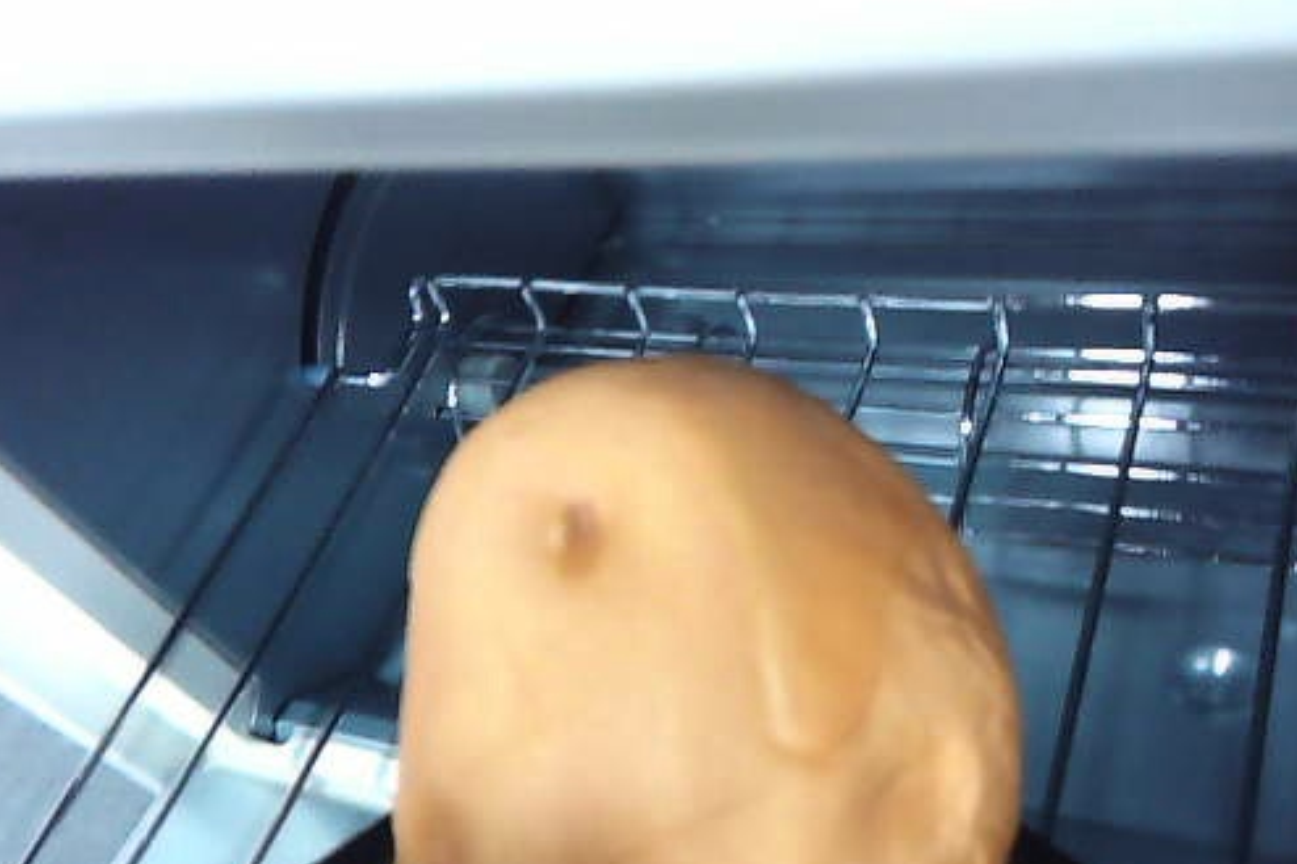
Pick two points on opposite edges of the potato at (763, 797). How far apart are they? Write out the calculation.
Actual span ≈ 5.4 cm
Edge pixels: (397, 797), (1020, 797)
Span in the image = 1020 - 397 = 623 px
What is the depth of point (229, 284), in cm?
21.7
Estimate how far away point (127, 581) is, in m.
0.203
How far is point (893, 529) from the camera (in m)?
0.099
